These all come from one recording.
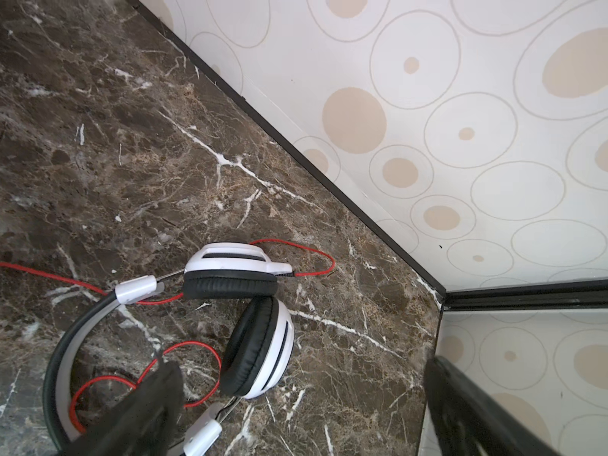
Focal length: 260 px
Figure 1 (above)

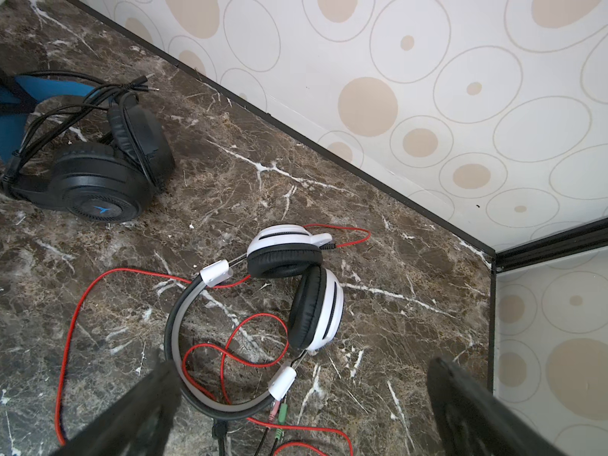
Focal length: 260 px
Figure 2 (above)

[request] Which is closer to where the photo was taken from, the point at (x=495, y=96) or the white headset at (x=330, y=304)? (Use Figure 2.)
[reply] the white headset at (x=330, y=304)
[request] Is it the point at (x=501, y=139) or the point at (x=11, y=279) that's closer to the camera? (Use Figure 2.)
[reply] the point at (x=11, y=279)
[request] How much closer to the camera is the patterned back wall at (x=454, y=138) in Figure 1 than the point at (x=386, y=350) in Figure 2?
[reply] 2.0 inches
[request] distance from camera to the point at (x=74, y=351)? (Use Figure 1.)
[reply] 9.4 inches
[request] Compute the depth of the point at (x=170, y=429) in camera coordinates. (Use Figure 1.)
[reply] 3.4 inches
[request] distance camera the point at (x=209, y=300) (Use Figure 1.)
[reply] 12.7 inches
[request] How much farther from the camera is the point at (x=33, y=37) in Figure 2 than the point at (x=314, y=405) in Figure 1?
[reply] 2.5 inches
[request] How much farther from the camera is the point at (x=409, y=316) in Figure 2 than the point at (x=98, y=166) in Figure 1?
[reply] 5.1 inches
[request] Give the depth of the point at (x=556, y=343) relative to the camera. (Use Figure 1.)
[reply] 16.1 inches
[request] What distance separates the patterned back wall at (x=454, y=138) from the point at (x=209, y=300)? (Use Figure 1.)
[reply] 14.9 inches
